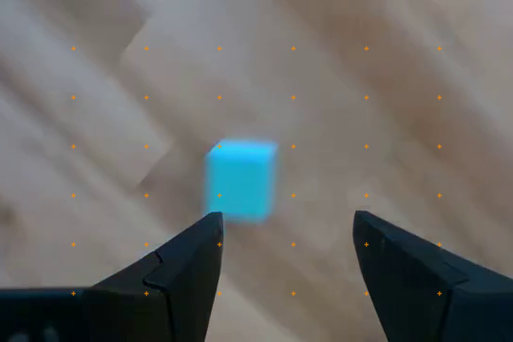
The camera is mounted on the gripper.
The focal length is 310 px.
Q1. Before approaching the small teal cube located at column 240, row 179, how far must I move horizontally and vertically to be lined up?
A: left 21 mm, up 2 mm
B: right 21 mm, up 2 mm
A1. A

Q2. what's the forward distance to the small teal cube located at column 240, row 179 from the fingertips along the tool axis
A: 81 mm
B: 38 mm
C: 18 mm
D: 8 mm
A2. B

